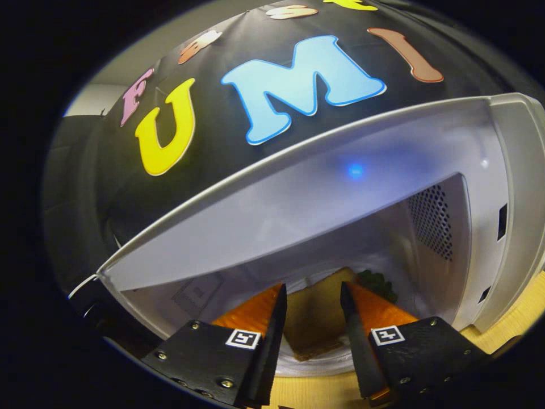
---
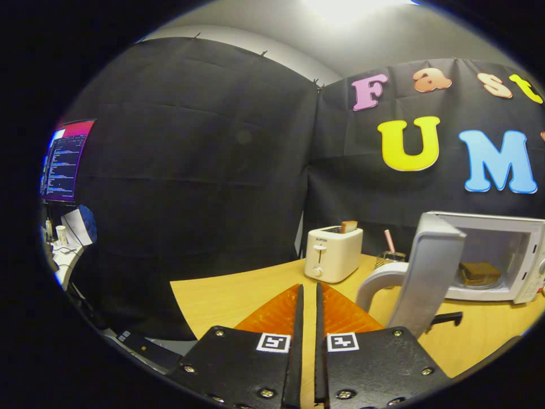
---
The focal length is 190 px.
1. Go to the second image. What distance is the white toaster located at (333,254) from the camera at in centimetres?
45.2 cm
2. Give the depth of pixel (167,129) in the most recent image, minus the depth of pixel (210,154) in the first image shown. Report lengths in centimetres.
26.2 cm
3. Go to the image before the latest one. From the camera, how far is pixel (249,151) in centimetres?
41.0 cm
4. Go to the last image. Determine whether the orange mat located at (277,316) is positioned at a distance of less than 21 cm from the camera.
Yep
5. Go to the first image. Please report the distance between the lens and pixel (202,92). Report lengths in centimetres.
40.7 cm
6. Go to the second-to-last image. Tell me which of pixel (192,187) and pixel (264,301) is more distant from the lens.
Pixel (192,187)
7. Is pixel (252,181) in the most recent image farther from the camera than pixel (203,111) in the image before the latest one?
Yep
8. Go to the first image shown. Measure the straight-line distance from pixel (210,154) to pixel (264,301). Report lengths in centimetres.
41.8 cm
